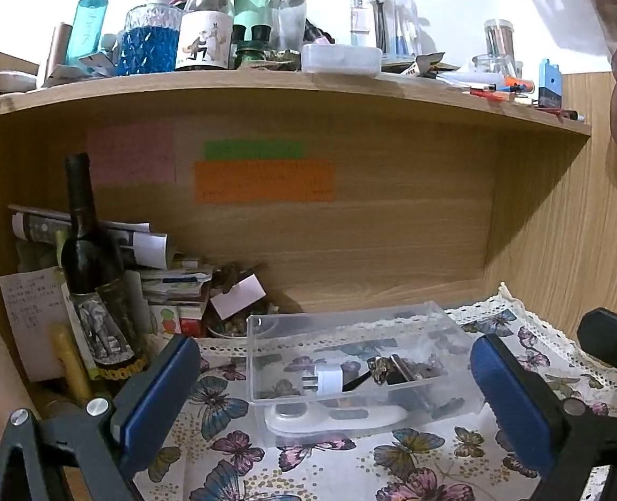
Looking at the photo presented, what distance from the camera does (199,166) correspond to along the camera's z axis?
1.453ft

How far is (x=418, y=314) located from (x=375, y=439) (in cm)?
20.3

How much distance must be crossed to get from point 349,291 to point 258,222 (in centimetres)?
19.4

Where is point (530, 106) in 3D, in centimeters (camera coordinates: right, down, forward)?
(25.0, -16.5, 28.5)

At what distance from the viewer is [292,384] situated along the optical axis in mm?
386

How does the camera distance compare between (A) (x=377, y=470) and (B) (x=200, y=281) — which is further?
(B) (x=200, y=281)

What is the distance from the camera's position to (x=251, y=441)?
0.29 m

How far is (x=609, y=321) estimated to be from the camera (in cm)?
8.0

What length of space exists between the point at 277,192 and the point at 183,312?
0.22m

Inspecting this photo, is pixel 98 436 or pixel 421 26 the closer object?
pixel 98 436

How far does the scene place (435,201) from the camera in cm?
53.2

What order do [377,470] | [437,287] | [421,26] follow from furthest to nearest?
[437,287]
[421,26]
[377,470]

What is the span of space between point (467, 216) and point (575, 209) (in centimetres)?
21.5

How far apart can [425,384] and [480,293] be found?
1.301ft

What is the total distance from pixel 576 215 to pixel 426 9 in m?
0.43

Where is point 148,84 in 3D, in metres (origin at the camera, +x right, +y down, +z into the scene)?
(-0.130, -0.130, 0.215)

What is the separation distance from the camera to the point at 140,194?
43.5 cm

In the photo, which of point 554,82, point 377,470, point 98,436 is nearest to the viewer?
point 98,436

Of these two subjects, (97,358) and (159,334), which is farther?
(159,334)

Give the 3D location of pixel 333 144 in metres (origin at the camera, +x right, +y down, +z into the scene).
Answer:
(0.036, -0.158, 0.470)

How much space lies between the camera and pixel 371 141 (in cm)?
47.9

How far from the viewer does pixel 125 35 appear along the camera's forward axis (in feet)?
0.74

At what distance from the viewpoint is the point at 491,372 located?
87mm
